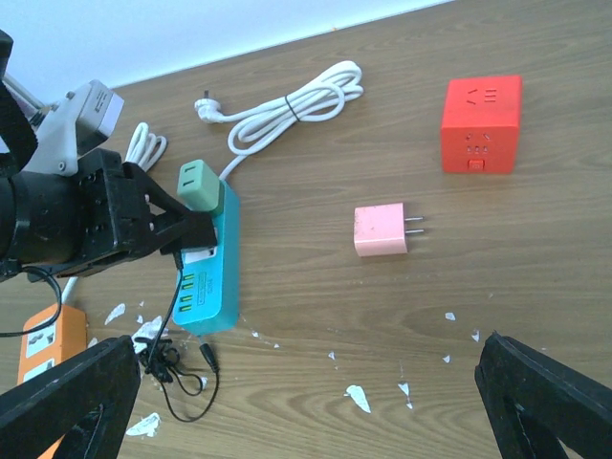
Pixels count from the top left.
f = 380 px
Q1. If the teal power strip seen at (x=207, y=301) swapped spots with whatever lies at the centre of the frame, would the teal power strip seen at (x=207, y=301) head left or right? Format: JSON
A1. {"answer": "right"}

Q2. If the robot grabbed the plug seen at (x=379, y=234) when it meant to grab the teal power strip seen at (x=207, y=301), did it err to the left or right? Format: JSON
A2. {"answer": "right"}

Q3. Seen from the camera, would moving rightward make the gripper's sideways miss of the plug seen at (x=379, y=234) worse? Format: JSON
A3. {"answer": "no"}

